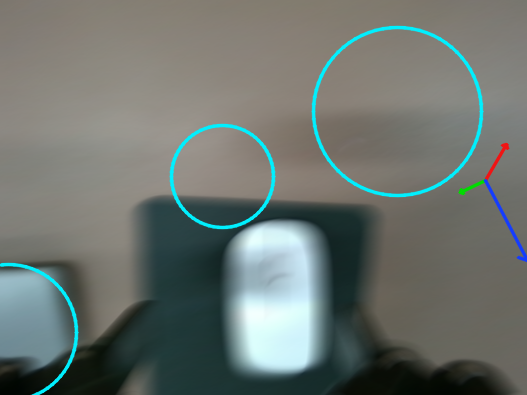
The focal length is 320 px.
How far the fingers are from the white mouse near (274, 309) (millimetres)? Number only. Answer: 51
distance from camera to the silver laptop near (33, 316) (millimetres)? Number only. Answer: 229
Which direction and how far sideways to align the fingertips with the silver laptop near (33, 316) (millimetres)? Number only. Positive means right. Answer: -158
